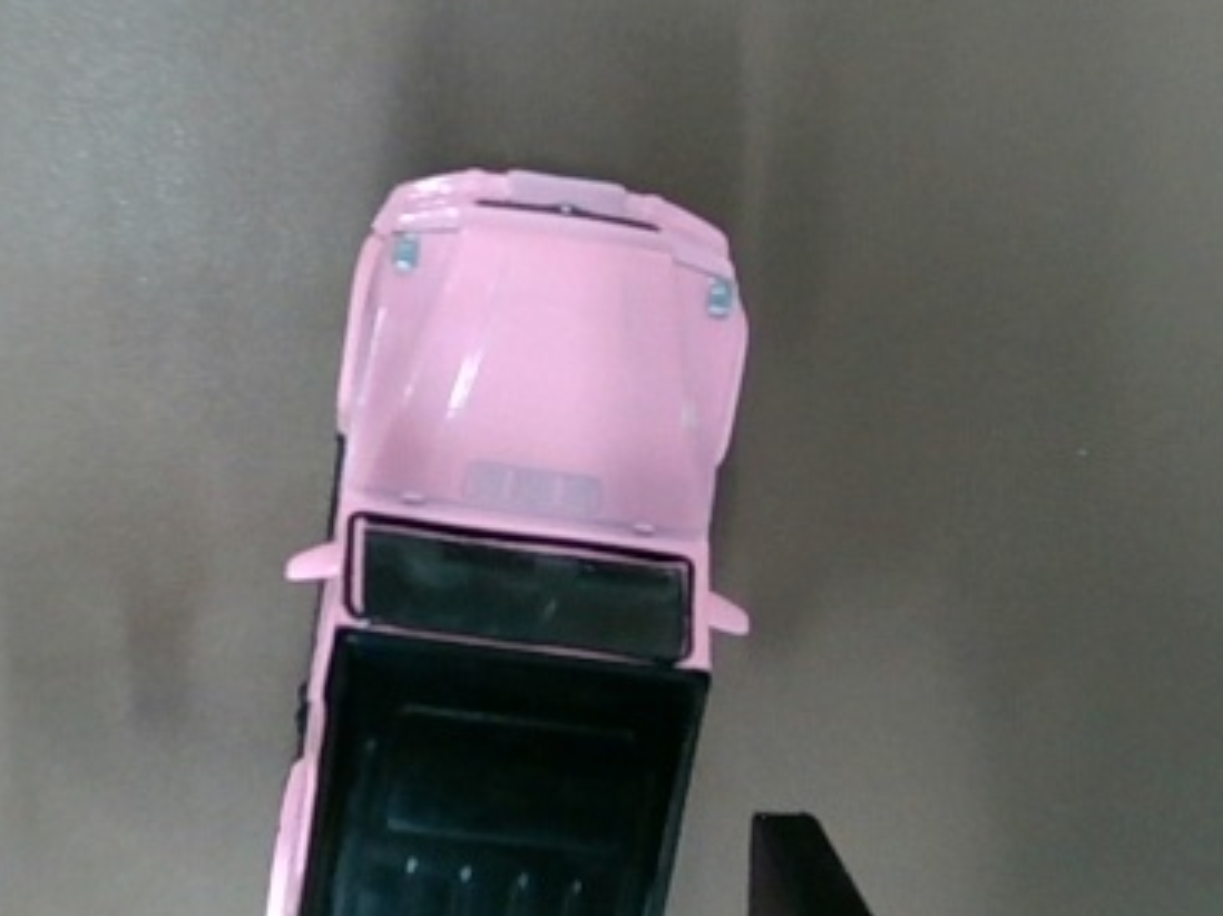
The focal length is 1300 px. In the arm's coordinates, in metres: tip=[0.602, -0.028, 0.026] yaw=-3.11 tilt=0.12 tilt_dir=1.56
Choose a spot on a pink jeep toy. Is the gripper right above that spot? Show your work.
Pink jeep toy: at (509, 676)
Where the gripper would land: (370, 841)
Offset right in the picture ~ 0.017 m
Offset up in the picture ~ 0.031 m
Picture right, in the arm's axes = (cos(yaw), sin(yaw)) = (cos(-3.11), sin(-3.11)) = (-1.000, -0.032)
Picture up, in the arm's axes = (-sin(yaw), cos(yaw)) = (0.032, -1.000)
Move = offset right * picture right + offset up * picture up = 0.017 * (-1.000, -0.032) + 0.031 * (0.032, -1.000) = (-0.016, -0.032) m
New position = tip + move = (0.602, -0.028) + (-0.016, -0.032) = (0.586, -0.060) m
Length of the move = sqrt((-0.016)**2 + (-0.032)**2) = 0.036 m
Lined up (within 0.02 m)? 0.036 >= 0.02, so no
